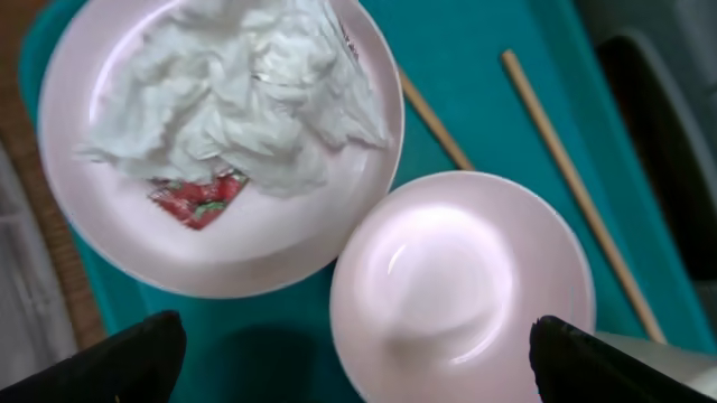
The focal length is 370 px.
If you covered the left half of this photo with your hand, would most of the crumpled white tissue at (234, 91) still be visible?
1. no
2. yes
-> 1.
Which of the image's two halves, right or left, should you print if you want the part of the white plate at (224, 263) in the print?
1. right
2. left
-> 2.
